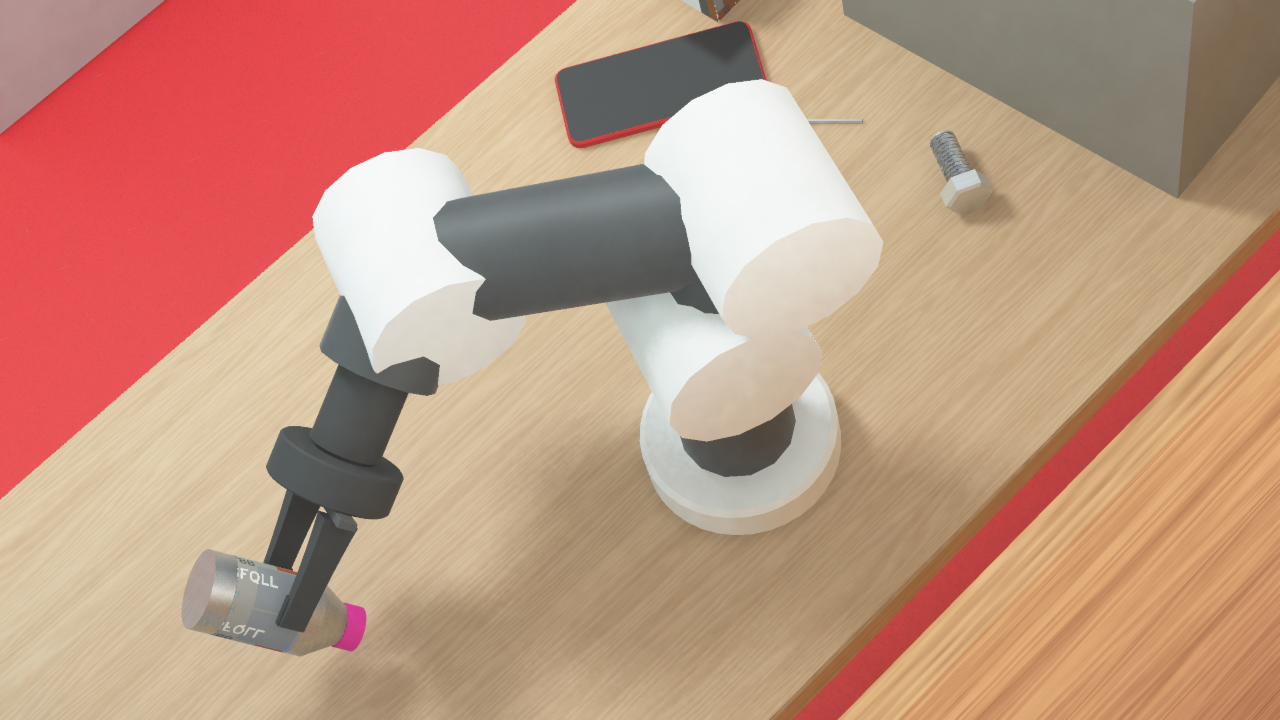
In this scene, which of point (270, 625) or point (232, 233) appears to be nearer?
point (270, 625)

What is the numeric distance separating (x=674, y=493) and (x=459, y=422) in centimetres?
18.4

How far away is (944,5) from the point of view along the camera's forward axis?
1.541 metres

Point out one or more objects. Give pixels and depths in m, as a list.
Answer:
- phone (652, 82): 1.641 m

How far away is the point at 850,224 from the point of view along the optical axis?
1.208m

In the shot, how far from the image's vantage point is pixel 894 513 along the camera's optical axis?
4.724 feet

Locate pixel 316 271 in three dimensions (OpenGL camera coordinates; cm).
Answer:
(-24.3, 6.7, -161.8)

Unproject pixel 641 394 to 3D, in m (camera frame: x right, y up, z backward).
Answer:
(0.001, -0.024, -1.518)

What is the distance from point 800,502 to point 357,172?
0.365m

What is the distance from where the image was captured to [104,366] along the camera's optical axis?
2.455 m

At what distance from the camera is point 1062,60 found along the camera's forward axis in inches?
58.59

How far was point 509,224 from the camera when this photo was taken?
4.229ft

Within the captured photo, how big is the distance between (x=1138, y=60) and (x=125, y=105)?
1.557 m

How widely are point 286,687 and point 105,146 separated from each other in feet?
4.344

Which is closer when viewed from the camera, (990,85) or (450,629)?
(450,629)

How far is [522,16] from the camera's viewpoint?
2.605m

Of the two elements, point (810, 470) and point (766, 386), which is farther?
point (810, 470)

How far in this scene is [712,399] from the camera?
1298 millimetres
